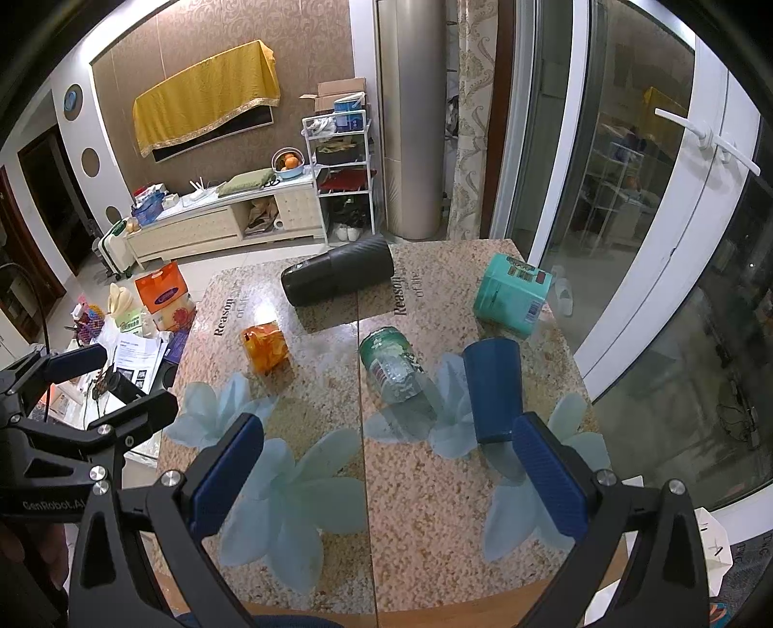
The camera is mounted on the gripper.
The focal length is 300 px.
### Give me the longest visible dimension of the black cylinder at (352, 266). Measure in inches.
I make the black cylinder at (352, 266) about 6.8 in.

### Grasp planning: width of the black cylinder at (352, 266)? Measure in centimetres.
Probably around 7.2 cm.

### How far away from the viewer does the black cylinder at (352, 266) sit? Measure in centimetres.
Depth: 44.2 cm.

